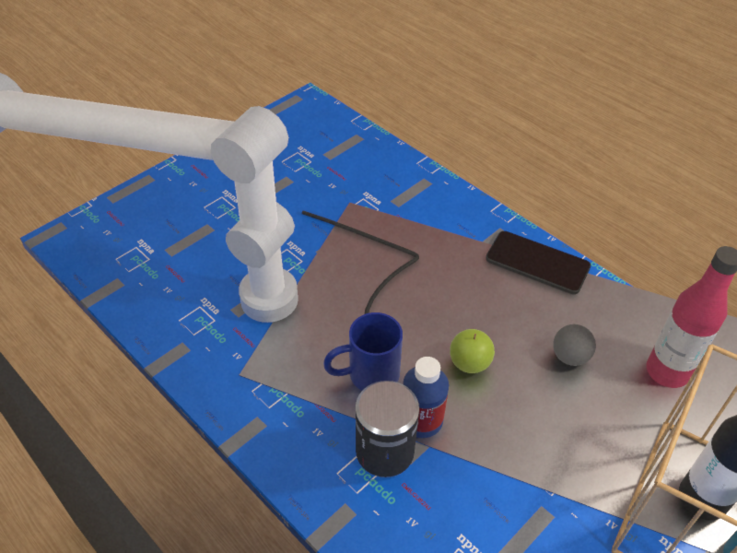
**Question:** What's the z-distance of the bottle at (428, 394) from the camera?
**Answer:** 35.9 in

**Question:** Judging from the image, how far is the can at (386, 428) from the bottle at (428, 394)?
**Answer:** 3.1 in

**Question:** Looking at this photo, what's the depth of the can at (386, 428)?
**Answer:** 33.9 in

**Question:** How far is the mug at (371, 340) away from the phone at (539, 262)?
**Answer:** 12.2 in

